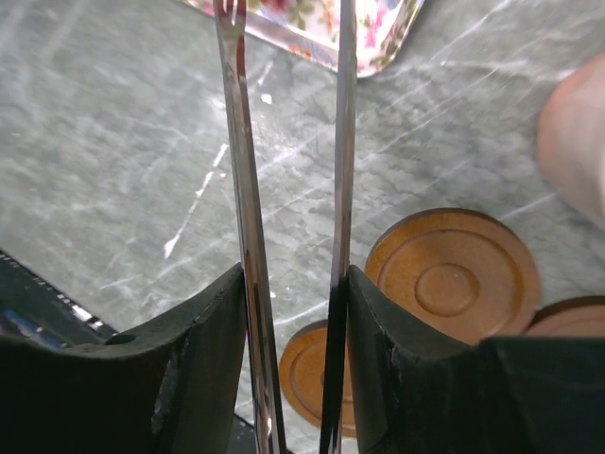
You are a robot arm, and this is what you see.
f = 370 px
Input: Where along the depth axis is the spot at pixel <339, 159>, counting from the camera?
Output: 23.1 cm
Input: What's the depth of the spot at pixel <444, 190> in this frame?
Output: 23.0 cm
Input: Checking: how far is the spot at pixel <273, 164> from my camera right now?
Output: 24.8 cm
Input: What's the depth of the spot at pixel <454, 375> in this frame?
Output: 3.1 cm
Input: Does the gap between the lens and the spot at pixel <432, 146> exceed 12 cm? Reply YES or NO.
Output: YES
